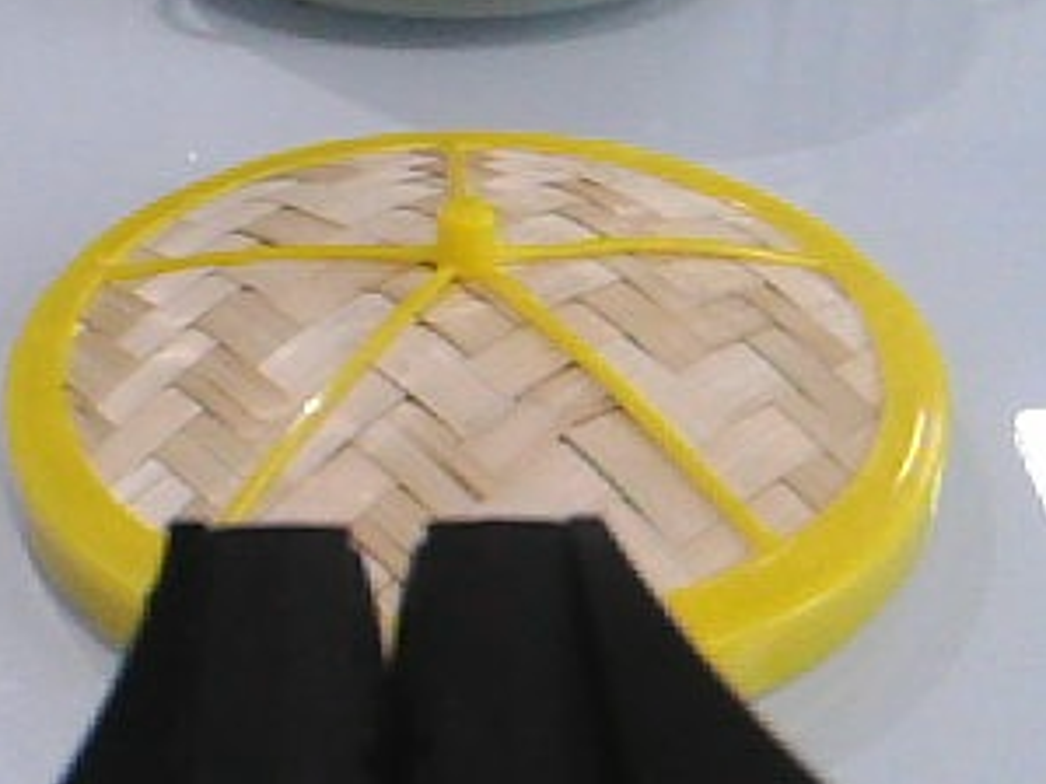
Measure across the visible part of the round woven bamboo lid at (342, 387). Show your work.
Actual span ≈ 21.3 cm
Opposite edges: (14, 358), (941, 440)
Span in pixels = √((941 - 14)² + (440 - 358)²) = 931 px
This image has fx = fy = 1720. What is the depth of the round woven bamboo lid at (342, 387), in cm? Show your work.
Distance from the camera = focal length · actual span / span in pixels = 1720 · 21.3 / 931 = 39.4 cm
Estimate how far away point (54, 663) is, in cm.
34.9
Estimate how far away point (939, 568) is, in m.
0.369
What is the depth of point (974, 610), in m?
0.357
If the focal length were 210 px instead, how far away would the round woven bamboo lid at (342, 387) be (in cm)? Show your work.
Distance from the camera = focal length · actual span / span in pixels = 210 · 21.3 / 931 = 4.8 cm
